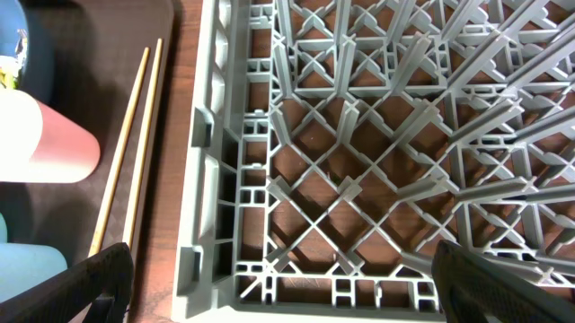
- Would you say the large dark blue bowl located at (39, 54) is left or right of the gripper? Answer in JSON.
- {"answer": "left"}
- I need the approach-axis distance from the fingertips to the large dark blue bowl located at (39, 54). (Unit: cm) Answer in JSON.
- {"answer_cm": 23.8}
